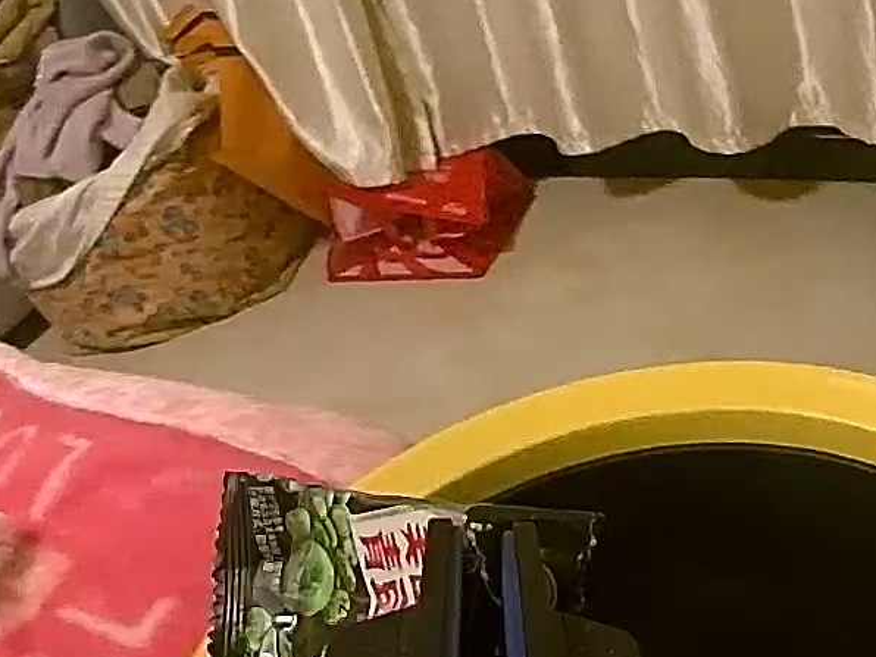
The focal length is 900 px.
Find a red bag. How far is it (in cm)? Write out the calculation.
Position in the image: (450, 221)
Opposite edges: (332, 218), (523, 211)
Size in pixels = √((523 − 332)² + (218 − 211)²) = 191 px
Real size ≈ 34.3 cm
Depth = focal length × real size / size in pixels = 900 × 34.3 / 191 = 161.6 cm
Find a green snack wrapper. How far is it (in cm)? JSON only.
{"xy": [310, 559], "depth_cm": 14.5}
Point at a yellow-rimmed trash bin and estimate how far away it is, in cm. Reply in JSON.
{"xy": [841, 566], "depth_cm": 27.2}
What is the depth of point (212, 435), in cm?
39.1
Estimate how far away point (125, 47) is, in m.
1.572
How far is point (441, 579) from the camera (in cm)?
10.5
